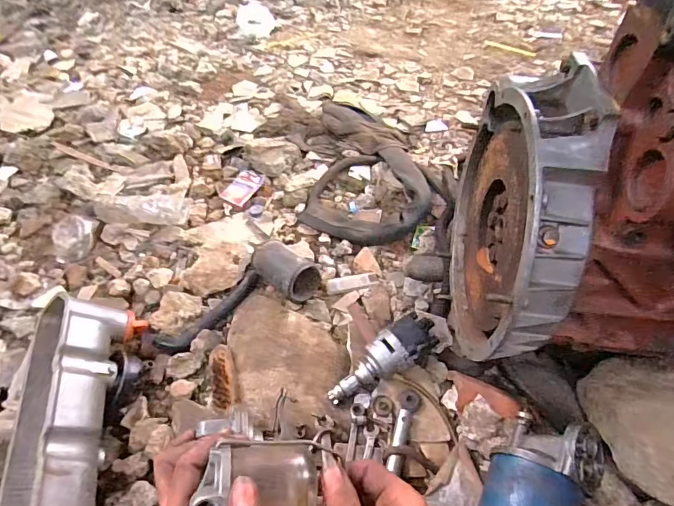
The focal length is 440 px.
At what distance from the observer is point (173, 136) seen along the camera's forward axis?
115.7 cm

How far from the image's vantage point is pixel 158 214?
94.1cm

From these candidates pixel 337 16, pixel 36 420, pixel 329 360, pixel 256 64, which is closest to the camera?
pixel 36 420

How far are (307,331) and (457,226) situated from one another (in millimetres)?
318

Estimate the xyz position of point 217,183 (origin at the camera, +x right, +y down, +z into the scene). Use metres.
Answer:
(-0.283, -0.166, 1.073)

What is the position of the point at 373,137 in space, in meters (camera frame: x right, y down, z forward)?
(0.092, -0.284, 1.082)

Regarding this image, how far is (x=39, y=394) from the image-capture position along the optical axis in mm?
607

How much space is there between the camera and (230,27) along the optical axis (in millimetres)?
1742

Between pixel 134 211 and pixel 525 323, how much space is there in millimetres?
795

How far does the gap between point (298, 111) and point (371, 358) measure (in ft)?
2.626

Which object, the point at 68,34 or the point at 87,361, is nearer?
the point at 87,361

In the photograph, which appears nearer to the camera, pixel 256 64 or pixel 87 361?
pixel 87 361

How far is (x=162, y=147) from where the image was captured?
1139mm

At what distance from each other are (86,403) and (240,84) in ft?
3.493

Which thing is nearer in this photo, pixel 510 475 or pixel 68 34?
pixel 510 475

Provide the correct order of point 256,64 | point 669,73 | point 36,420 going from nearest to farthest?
point 669,73 → point 36,420 → point 256,64

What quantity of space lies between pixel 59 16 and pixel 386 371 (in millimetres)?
2234

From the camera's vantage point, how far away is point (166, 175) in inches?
42.26

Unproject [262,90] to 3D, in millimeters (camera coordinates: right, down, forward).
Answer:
(-222, -493, 1357)

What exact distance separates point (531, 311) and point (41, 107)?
1.459 meters

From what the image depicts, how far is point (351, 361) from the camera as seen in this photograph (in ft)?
2.402

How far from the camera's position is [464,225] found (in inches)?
28.98

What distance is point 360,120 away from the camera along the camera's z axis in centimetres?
113.6
